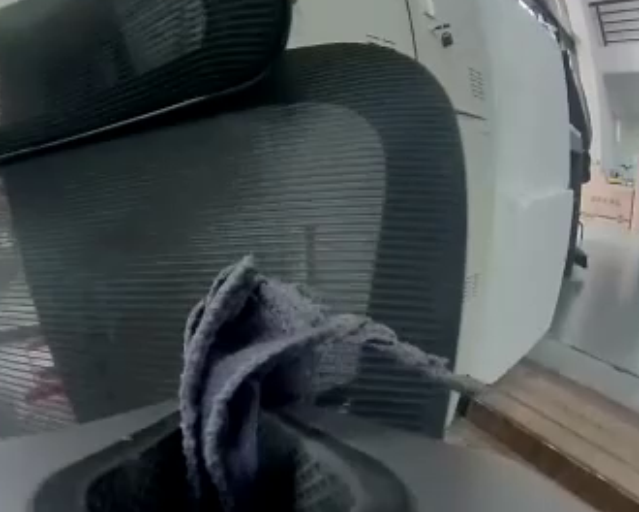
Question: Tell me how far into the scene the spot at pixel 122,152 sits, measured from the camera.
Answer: 6.1 in

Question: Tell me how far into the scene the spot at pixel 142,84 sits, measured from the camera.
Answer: 5.4 in

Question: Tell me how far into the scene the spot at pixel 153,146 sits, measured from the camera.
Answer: 6.2 in

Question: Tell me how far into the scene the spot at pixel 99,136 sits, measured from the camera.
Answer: 5.9 in

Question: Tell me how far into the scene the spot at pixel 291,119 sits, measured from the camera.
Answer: 6.7 in

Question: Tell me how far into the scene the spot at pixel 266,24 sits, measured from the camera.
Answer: 4.9 in

